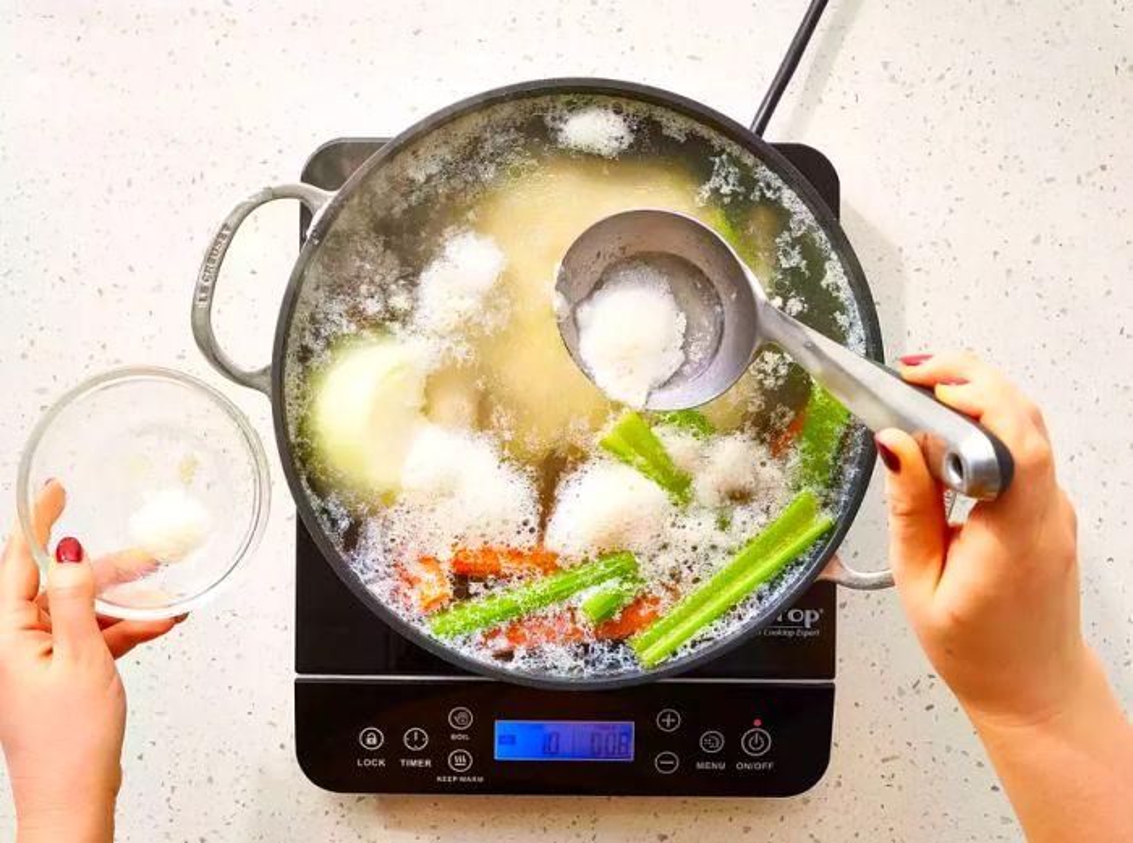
object width the induction cooktop: 26 cm
the small glass bowl at (149, 487) grasp width: 11 cm
object length the chopped carrot at (573, 626): 8 cm
